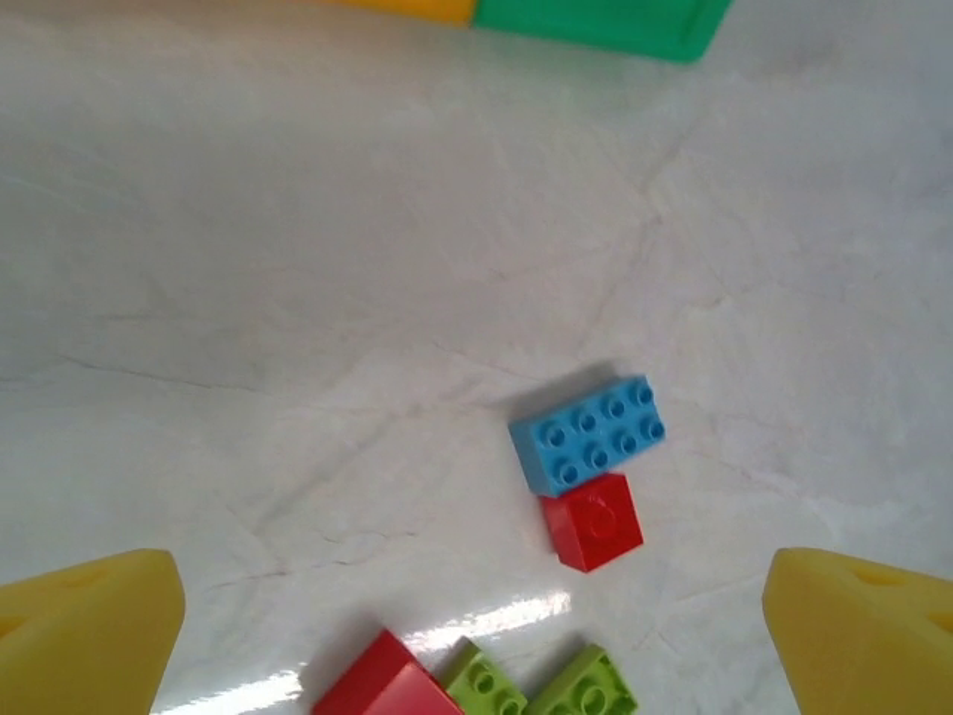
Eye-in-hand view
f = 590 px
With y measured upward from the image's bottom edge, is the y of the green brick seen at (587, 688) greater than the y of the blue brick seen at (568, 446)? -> No
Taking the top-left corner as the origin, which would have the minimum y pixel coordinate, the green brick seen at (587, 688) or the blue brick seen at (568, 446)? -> The blue brick
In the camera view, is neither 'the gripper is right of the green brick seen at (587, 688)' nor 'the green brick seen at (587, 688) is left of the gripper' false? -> No
